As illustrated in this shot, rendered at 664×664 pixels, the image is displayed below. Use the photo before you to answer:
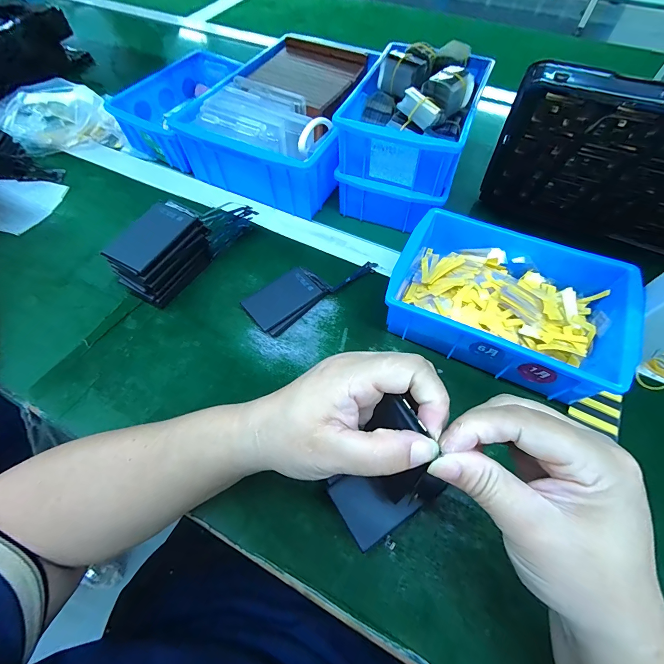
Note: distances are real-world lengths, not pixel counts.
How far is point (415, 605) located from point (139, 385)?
29.6 cm

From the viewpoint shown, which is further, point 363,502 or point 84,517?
point 363,502

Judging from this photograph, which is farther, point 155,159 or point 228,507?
point 155,159

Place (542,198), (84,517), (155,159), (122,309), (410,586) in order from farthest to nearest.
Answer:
(155,159) > (542,198) > (122,309) > (410,586) > (84,517)

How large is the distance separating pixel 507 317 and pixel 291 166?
0.280m

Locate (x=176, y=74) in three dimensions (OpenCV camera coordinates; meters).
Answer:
(-0.249, -0.411, 0.520)

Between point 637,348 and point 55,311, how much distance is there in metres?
0.552

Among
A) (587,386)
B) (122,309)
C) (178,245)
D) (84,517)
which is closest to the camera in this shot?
(84,517)

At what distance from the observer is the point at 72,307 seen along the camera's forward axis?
360mm

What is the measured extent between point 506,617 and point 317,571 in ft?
0.444

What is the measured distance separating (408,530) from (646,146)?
1.124 ft

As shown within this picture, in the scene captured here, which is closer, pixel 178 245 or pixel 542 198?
pixel 178 245

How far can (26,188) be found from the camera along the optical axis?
0.463 m

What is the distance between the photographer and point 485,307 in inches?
12.50

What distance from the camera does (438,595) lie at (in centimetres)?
23.3

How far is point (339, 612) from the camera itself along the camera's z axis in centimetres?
23.0

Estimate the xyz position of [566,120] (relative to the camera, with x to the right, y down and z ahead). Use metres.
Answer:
(0.182, -0.164, 0.253)

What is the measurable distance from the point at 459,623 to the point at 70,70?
1057 millimetres

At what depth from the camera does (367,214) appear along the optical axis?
1.357 ft

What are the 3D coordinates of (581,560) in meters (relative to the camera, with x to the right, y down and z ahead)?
(0.097, 0.089, 0.127)

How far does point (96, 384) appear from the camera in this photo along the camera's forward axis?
0.314 metres

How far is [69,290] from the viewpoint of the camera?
37.3 cm

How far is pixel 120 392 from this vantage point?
0.311 m
